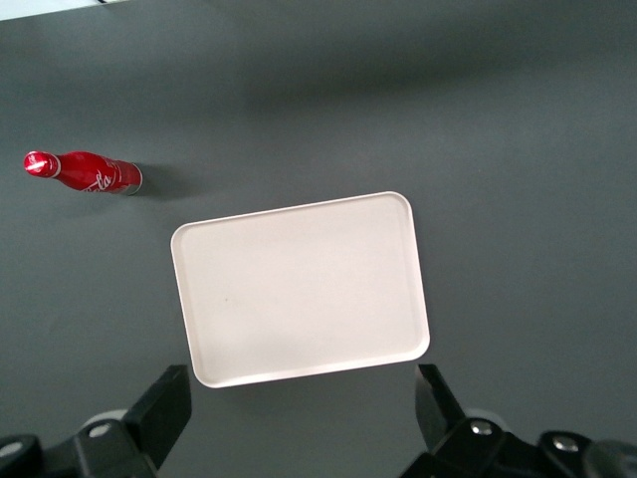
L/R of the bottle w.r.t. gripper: Left
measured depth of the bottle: 470mm
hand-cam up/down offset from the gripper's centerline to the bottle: 98mm up
